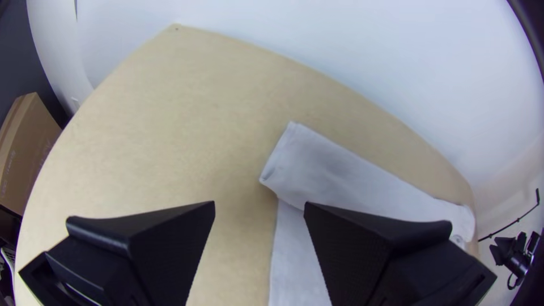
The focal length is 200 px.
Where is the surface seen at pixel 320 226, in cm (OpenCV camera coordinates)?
(2.8, 3.3, 8.5)

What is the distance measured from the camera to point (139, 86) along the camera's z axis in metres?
0.218

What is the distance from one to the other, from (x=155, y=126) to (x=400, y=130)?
0.462 metres

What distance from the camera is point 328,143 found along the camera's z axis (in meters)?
0.256

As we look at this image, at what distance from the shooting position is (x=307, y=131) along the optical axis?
0.256 meters

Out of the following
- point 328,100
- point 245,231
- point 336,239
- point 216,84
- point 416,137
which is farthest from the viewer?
point 416,137

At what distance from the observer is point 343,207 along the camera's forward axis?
21.2 centimetres

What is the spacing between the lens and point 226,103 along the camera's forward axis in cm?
24.2

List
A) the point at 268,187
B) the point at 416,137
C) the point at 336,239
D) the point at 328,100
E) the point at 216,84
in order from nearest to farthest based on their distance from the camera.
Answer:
the point at 336,239, the point at 268,187, the point at 216,84, the point at 328,100, the point at 416,137

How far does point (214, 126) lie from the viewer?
22.0 centimetres

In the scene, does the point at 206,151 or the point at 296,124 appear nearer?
the point at 206,151

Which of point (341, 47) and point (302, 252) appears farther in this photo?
point (341, 47)

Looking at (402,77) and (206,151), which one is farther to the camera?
(402,77)

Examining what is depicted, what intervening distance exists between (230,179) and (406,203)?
286mm

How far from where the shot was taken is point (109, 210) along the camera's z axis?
0.463 feet

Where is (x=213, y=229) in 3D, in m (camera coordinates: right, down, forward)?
(-0.042, 0.068, 0.166)

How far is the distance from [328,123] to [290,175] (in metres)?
0.118

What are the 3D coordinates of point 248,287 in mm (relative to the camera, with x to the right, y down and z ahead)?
(-10, 119, 147)

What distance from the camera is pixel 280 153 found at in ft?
0.743

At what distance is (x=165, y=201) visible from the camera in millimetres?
165

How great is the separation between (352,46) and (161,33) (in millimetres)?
371

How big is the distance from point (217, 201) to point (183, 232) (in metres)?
0.113

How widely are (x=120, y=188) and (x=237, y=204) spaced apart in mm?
119
